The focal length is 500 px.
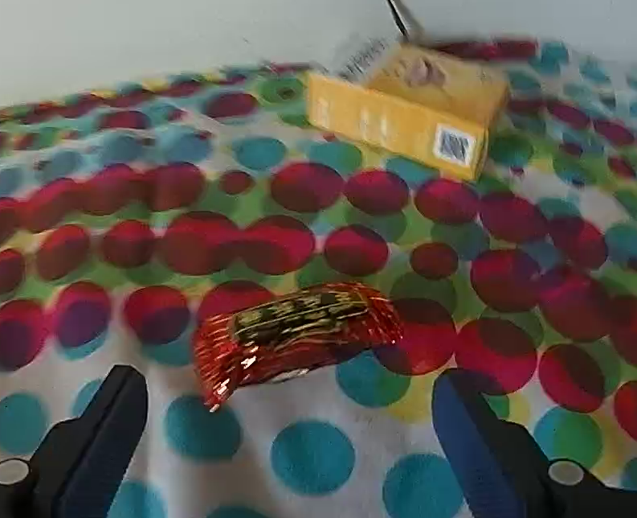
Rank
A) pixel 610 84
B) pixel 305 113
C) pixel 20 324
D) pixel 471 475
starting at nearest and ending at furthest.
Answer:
pixel 471 475 < pixel 20 324 < pixel 305 113 < pixel 610 84

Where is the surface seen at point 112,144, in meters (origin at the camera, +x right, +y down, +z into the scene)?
(-0.103, -0.057, 0.229)

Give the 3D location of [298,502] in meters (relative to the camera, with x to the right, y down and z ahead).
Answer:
(-0.005, 0.070, 0.131)

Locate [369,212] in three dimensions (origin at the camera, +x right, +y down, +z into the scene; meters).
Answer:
(0.021, -0.019, 0.201)

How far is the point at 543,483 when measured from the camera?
0.07m

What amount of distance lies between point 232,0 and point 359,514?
0.805 ft

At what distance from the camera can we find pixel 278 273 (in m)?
0.18

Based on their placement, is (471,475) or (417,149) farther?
(417,149)

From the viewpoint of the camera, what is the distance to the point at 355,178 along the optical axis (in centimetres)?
21.3

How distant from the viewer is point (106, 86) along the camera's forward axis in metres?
0.26

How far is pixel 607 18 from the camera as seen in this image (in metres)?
0.27

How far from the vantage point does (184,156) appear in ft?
0.73

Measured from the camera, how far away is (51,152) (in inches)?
9.02

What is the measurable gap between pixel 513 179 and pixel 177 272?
0.15m

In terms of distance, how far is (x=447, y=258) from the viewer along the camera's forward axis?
18.6cm

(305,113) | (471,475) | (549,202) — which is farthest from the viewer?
(305,113)

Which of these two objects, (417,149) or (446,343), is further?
(417,149)

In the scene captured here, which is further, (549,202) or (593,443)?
(549,202)

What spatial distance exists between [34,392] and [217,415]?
0.222 feet

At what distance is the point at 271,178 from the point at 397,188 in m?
0.06

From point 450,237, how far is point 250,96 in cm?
13.4

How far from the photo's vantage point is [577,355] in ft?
0.52

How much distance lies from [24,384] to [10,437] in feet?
0.07
